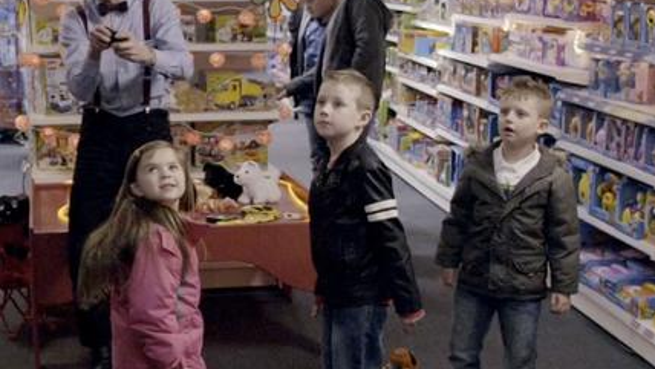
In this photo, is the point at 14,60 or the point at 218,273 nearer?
the point at 218,273

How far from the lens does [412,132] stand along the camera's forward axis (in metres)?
10.4

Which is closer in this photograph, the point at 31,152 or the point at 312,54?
the point at 31,152

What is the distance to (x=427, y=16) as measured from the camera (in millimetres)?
9572

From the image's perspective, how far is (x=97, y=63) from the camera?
176 inches

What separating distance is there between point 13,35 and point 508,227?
335 inches

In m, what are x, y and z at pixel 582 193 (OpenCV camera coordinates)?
(1.24, 0.04, 6.20)

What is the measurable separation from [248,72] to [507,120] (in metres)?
2.07

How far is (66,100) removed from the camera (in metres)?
5.67

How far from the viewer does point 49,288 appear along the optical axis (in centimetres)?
504

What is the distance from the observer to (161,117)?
4710mm

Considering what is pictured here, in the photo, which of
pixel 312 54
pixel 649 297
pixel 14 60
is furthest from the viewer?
pixel 14 60

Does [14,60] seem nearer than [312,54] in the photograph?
No

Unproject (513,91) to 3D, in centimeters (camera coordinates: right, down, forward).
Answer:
(62, -31, 423)

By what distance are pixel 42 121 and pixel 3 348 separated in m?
1.02

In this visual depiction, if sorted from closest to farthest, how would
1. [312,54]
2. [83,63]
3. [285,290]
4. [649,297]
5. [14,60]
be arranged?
[83,63], [649,297], [285,290], [312,54], [14,60]

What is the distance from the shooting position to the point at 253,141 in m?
5.96

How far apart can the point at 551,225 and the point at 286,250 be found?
1337 millimetres

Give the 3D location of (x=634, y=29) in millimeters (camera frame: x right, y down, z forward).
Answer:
(1381, -697, 5737)

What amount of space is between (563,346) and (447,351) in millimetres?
535

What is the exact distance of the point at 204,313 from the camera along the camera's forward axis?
19.5ft

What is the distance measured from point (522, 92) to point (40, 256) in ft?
6.72

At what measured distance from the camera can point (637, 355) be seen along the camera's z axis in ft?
17.8
